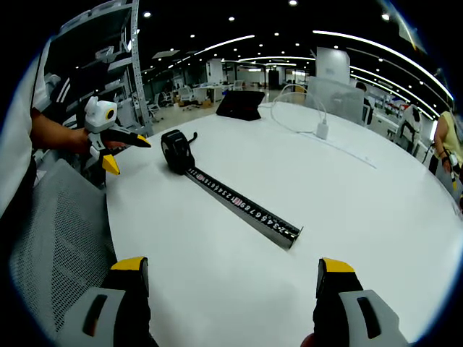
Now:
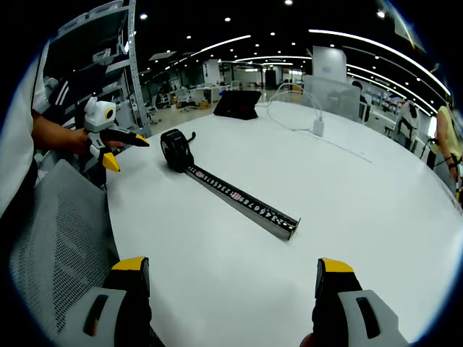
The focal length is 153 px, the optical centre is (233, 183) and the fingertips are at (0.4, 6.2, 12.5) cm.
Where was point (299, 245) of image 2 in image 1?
[300, 253]
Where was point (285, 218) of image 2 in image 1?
[287, 226]
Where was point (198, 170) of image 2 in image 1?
[199, 173]
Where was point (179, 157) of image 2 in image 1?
[179, 158]
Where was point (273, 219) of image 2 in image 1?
[274, 227]
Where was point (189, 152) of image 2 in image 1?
[190, 153]
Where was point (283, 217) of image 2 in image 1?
[285, 225]
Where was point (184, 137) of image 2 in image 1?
[185, 138]
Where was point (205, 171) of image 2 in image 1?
[205, 174]
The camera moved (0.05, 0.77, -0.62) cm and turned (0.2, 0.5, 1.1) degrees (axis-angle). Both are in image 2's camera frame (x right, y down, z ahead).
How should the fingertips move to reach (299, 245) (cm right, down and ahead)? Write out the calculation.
In image 1: (300, 253)
Lens distortion: too large to triangulate
Depth by eye ≈ 16.9 cm
Right of the camera ≈ 8.2 cm
Down from the camera ≈ 7.7 cm
Offset = (right, down, depth) - fingertips = (8.2, 7.7, 16.9) - (0.4, 6.2, 12.5) = (7.8, 1.5, 4.4) cm
Between the fingers? no
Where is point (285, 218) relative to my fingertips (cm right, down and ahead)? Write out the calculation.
In image 1: (287, 226)
Lens distortion: small
Corrected for the turn = (287, 226) rotated by (-0.2, -0.5, -1.1) degrees = (286, 225)
Parallax in y = 225 - 218 = 7 px, too small to triangulate
Depth by eye ≈ 18.7 cm
Right of the camera ≈ 6.7 cm
Down from the camera ≈ 4.4 cm
Offset = (right, down, depth) - fingertips = (6.7, 4.4, 18.7) - (0.4, 6.2, 12.5) = (6.3, -1.8, 6.2) cm
Between the fingers? no
